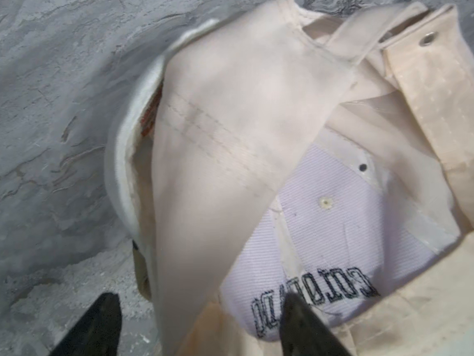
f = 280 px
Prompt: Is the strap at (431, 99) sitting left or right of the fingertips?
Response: Right

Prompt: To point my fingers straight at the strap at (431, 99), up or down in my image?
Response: Up

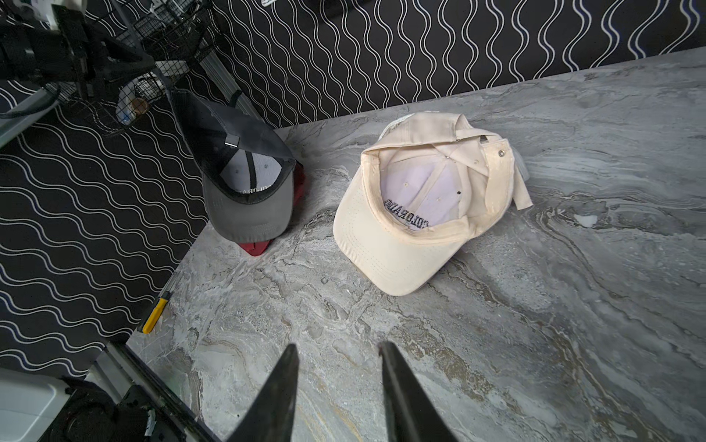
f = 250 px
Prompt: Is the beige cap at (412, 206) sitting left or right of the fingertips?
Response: Right

